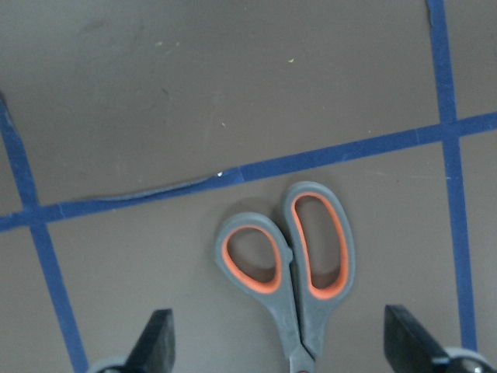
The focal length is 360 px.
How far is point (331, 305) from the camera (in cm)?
21.8
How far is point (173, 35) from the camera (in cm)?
19.1
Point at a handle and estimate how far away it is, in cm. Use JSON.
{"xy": [318, 302], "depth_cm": 21.5}
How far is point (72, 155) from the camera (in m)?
0.199
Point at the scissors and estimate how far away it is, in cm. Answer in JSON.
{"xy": [299, 306], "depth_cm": 21.8}
